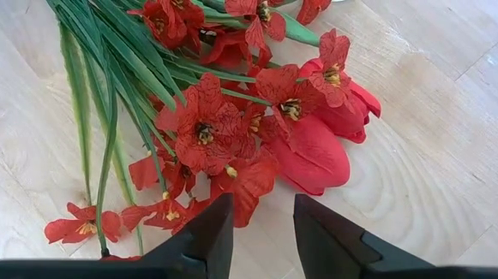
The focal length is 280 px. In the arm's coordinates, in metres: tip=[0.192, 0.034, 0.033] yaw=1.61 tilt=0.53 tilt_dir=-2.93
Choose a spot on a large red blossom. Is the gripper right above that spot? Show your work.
Large red blossom: pixel (71, 230)
Going straight down, the gripper lands at: (265, 203)
Error right in the image ≈ -0.100 m
Error up in the image ≈ -0.014 m
Image right, in the arm's axes = (cos(yaw), sin(yaw)) = (cos(1.61), sin(1.61)) = (-0.039, 0.999)
Image up, in the arm's axes = (-sin(yaw), cos(yaw)) = (-0.999, -0.039)
Move = error right · image right + error up · image up = -0.100 · (-0.039, 0.999) + (-0.014) · (-0.999, -0.039) = (0.018, -0.099) m
Target = tip + move = (0.192, 0.034) + (0.018, -0.099) = (0.210, -0.065) m
Distance to move = √(0.018² + (-0.099)²) = 0.101 m
Lined up (within 0.02 m)? 0.101 ≥ 0.02, so no
